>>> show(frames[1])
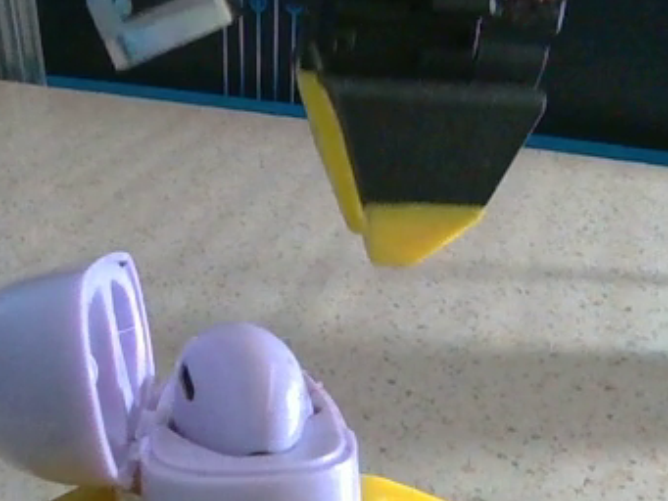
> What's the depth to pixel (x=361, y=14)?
0.205 m
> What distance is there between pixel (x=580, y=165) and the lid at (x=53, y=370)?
0.595 m
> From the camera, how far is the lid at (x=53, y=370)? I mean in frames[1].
0.061 m
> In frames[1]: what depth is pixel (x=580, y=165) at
0.612 m
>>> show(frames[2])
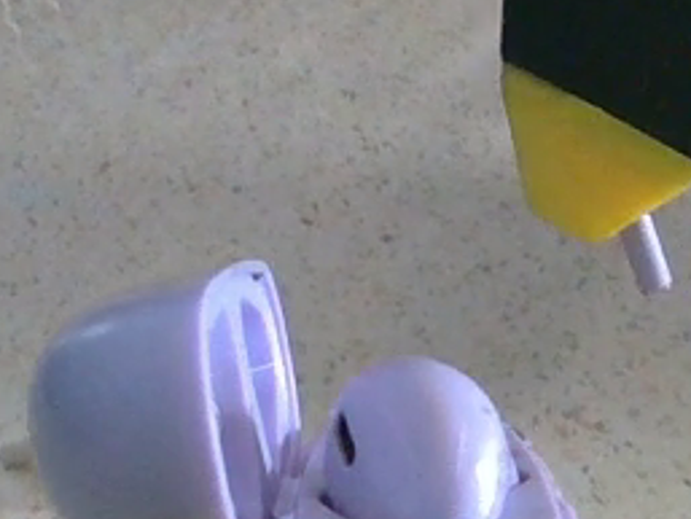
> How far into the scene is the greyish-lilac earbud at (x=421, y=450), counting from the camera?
0.065 m
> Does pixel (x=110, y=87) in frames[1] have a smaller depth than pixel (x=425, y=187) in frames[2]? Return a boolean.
false
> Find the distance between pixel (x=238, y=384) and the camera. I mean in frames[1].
0.065 m
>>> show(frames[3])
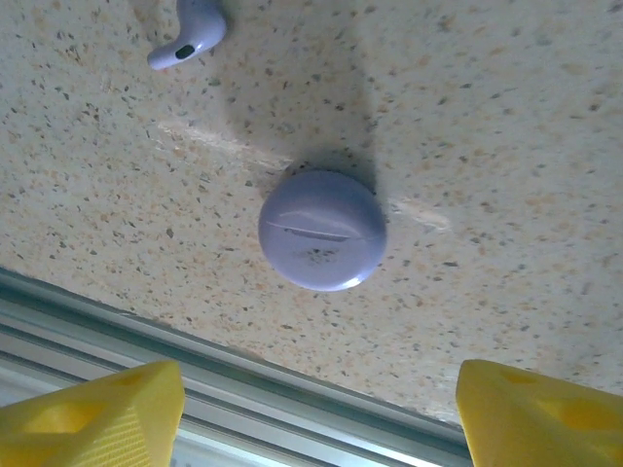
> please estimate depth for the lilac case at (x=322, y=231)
0.135 m
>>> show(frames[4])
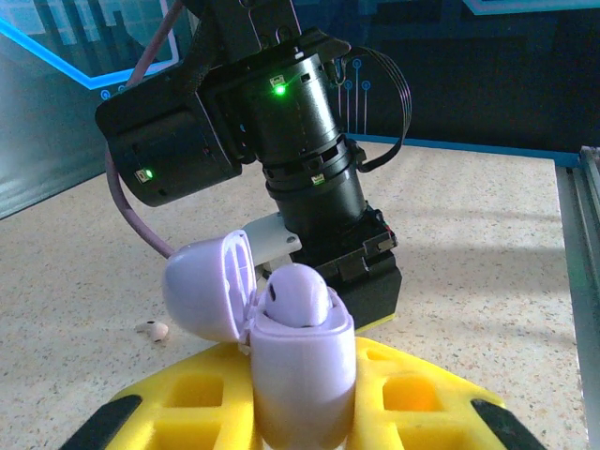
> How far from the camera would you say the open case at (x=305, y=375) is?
0.060 m
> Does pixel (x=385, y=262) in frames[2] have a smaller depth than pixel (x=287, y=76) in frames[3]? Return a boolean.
false
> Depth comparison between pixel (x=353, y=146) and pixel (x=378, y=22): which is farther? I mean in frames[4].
pixel (x=378, y=22)
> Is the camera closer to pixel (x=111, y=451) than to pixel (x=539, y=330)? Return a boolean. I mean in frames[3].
true
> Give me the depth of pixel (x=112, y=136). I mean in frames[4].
0.193 m
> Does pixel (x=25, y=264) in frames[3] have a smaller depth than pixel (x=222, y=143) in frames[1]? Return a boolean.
true
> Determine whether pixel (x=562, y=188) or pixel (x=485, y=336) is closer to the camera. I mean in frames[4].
pixel (x=485, y=336)
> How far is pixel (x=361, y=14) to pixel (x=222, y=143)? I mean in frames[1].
0.447 m
